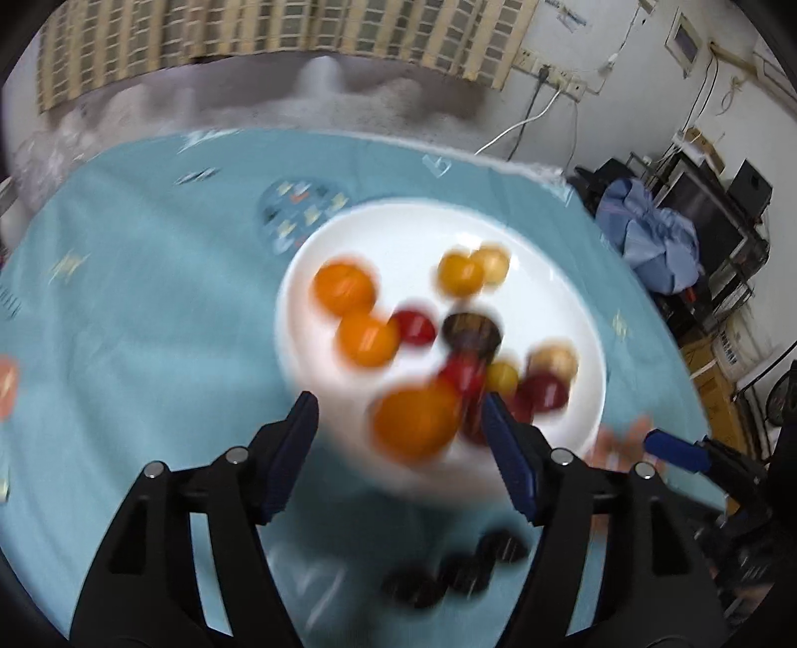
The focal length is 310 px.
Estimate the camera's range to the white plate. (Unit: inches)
About 10.5 inches
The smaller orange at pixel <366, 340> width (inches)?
About 1.4 inches
